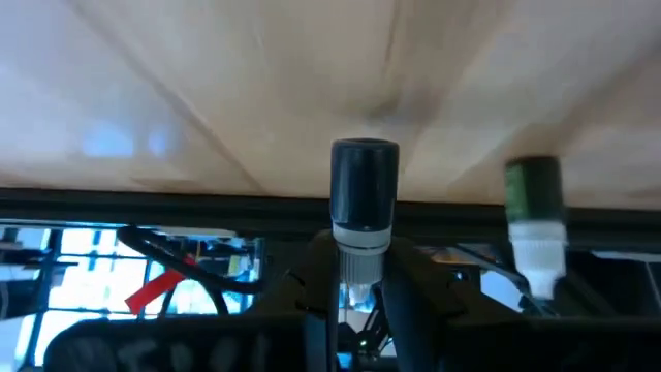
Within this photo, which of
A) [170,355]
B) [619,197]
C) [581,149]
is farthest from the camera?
[619,197]

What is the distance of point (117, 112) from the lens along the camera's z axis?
0.10 metres

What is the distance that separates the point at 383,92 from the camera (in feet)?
0.27

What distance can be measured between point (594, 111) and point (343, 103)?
0.214ft

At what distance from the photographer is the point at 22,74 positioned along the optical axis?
8.1cm

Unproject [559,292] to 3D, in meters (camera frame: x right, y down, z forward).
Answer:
(0.130, 0.059, 0.190)

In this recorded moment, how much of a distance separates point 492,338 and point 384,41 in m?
0.05

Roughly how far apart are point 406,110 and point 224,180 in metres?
0.12

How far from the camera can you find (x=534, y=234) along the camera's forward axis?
11.7cm

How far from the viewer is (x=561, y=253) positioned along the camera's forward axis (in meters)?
0.12

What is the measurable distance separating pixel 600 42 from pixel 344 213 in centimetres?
6.4

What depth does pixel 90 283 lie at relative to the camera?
2820 millimetres

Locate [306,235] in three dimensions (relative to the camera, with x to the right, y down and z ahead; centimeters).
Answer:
(-1.7, 2.9, 20.9)

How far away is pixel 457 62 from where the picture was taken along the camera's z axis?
6.9 centimetres

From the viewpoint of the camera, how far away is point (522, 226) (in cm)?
11.9

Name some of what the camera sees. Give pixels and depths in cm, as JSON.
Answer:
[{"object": "dark-capped bottle", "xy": [363, 202], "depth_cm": 8.9}]

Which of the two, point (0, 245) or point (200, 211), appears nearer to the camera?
point (200, 211)

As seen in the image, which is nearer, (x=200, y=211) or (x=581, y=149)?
(x=581, y=149)
